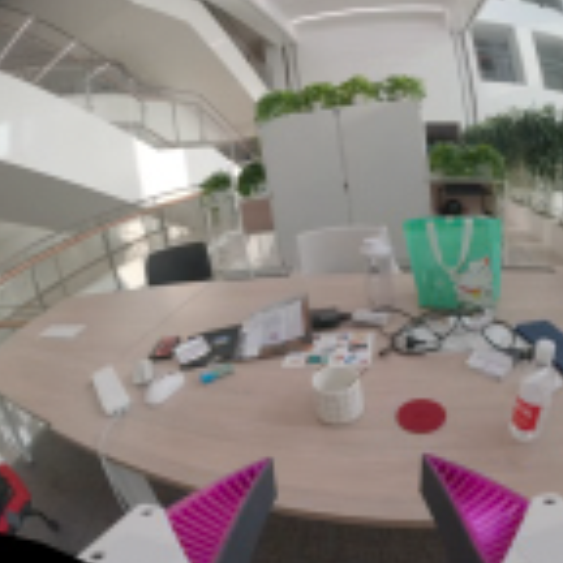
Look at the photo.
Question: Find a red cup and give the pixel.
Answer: I can't spot any red cup.

